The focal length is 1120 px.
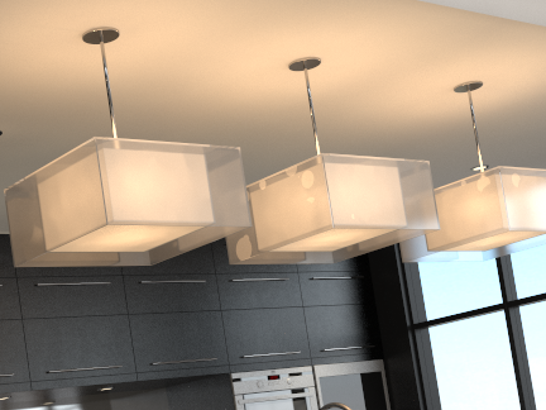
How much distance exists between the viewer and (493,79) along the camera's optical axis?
4874mm

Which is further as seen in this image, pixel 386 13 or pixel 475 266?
pixel 475 266

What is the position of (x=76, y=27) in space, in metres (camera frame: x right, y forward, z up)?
(-0.61, 3.56, 0.55)

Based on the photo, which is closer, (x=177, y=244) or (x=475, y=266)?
(x=177, y=244)

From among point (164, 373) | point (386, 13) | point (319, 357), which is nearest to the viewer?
point (386, 13)

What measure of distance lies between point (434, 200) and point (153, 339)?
2.91 metres

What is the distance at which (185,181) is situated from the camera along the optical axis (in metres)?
3.36

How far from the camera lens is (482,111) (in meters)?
5.35

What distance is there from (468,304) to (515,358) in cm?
53

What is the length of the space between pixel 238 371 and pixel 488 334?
5.52 ft

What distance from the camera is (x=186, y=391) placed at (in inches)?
285

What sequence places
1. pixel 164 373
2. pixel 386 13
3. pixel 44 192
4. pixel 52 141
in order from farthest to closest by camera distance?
pixel 164 373, pixel 52 141, pixel 386 13, pixel 44 192

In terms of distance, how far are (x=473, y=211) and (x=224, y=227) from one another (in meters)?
1.32

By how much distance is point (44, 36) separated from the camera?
3580 mm

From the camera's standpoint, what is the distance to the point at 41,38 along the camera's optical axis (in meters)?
3.59

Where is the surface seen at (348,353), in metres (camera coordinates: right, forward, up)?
(0.52, 7.67, -1.02)

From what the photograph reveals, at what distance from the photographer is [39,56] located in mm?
3735

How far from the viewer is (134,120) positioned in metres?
4.58

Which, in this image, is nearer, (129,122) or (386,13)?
(386,13)

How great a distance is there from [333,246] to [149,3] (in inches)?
49.0

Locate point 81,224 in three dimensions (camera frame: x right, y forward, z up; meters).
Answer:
(-0.55, 3.23, -0.05)

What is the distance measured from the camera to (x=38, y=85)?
3995 millimetres

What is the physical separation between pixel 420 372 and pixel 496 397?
0.60 metres
